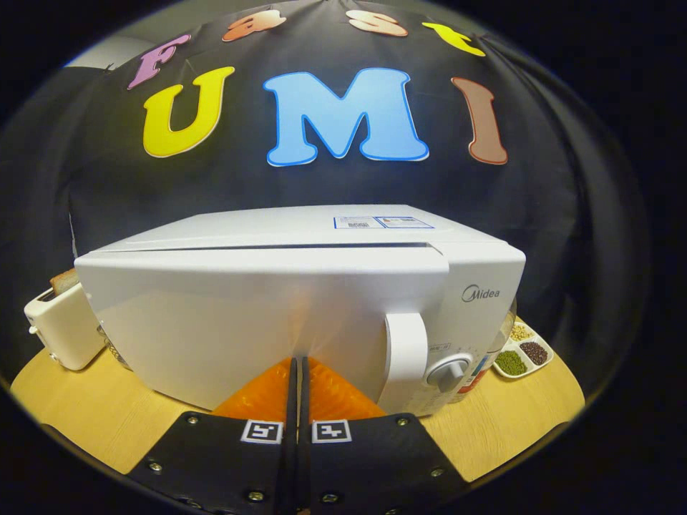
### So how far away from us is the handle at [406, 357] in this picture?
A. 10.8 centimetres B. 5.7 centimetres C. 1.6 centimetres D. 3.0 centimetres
A

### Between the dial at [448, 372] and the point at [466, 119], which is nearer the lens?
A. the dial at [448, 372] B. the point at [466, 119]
A

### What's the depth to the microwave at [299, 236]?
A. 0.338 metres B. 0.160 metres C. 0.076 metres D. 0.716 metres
B

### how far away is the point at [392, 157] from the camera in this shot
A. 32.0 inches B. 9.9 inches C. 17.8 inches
C

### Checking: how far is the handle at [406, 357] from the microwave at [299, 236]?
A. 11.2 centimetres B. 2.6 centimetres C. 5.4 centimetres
A

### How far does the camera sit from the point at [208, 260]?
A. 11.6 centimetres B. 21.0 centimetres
A

